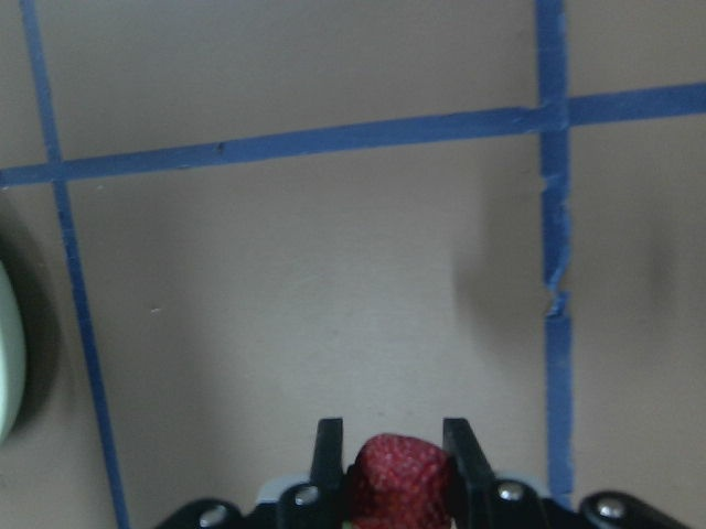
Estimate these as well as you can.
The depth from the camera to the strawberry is 13.4 cm.
